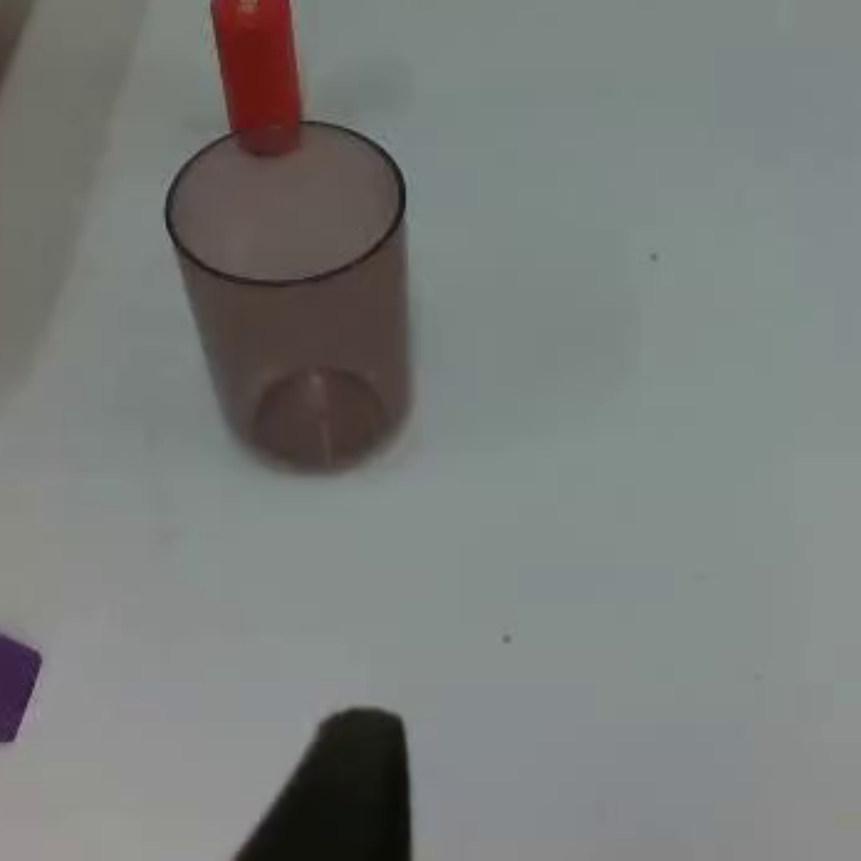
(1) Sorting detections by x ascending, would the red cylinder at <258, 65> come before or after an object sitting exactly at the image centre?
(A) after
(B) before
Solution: (B) before
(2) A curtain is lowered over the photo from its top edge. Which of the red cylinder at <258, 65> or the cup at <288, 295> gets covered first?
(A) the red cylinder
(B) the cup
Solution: (A) the red cylinder
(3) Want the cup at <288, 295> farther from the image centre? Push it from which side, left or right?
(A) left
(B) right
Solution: (B) right
